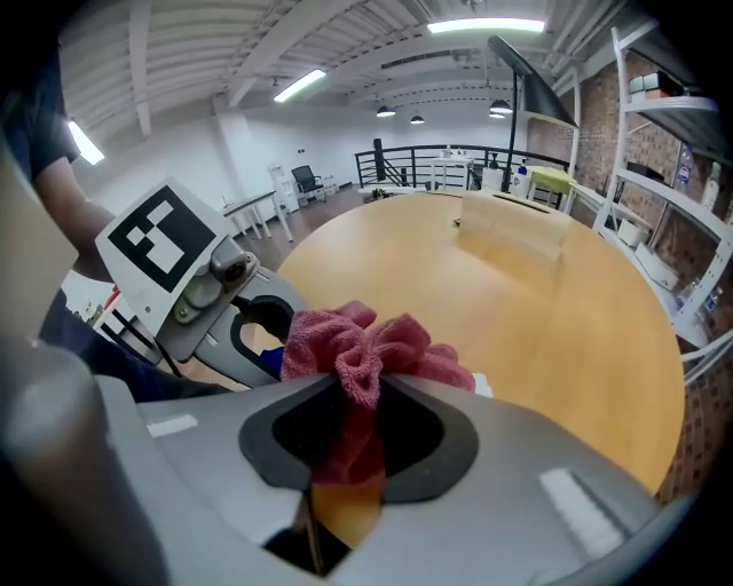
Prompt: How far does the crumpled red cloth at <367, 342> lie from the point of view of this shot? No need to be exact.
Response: Around 10cm

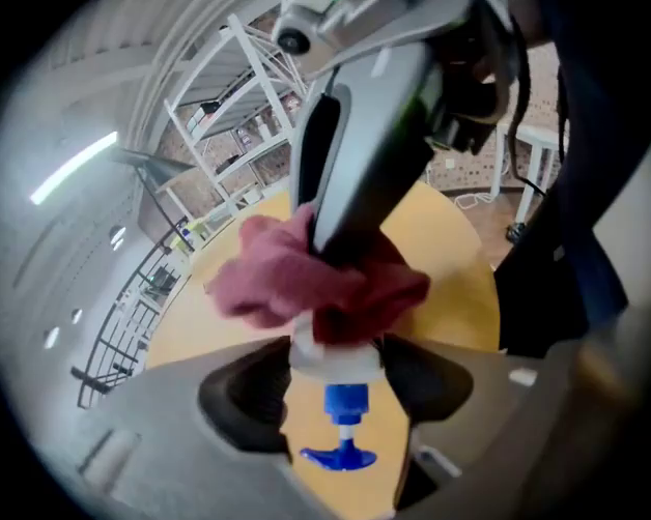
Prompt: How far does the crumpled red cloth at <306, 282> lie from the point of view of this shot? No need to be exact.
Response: Around 8cm

